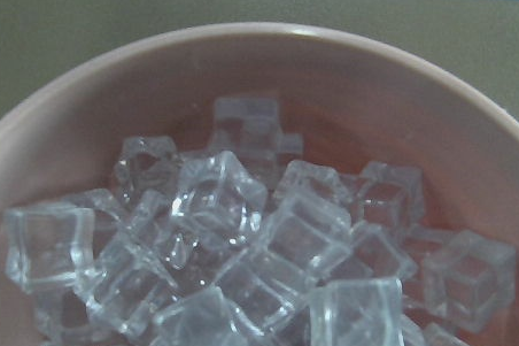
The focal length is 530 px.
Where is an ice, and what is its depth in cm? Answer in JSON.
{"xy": [356, 314], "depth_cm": 14.6}
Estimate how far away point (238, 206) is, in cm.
16.9
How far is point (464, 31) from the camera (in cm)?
24.3
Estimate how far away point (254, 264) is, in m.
0.163
